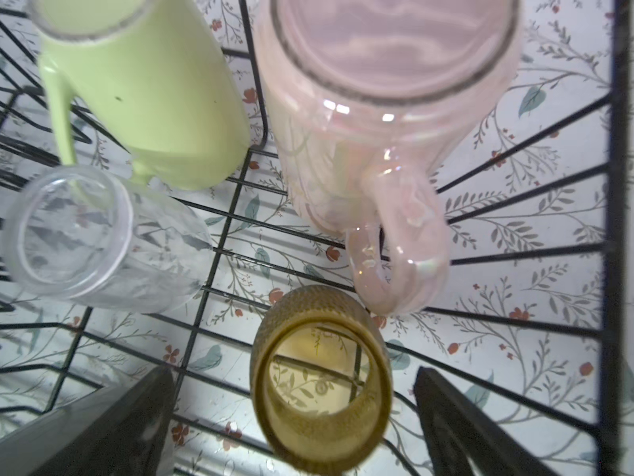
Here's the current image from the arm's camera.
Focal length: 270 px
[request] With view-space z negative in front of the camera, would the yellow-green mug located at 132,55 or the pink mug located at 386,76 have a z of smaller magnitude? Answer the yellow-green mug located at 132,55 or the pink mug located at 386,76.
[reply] the pink mug
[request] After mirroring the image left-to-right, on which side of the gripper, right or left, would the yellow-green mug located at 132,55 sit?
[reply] right
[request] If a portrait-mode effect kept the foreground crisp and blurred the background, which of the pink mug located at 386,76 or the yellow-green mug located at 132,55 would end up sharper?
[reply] the pink mug
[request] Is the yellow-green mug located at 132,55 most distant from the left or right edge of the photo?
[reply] right
